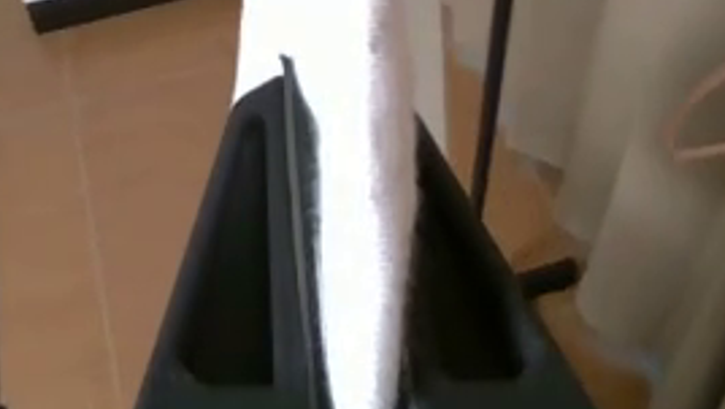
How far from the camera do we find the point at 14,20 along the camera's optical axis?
78.04 inches

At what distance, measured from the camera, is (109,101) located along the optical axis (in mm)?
1795

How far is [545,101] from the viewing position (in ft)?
4.676

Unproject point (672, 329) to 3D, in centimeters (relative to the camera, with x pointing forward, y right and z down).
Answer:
(133.8, 44.4, 17.8)

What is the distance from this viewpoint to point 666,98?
1071 millimetres

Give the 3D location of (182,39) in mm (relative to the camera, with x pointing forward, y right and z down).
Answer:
(1913, -405, -371)

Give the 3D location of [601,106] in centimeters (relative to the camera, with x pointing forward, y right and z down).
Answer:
(122.5, 32.2, -13.4)

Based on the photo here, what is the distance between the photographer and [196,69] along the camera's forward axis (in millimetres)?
1845

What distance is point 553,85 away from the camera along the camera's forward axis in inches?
54.37

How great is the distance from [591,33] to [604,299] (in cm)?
43.1

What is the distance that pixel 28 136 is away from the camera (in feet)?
5.710

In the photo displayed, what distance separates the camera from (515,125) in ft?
5.140

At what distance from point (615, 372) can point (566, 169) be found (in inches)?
12.45

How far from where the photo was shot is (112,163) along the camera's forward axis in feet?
5.522
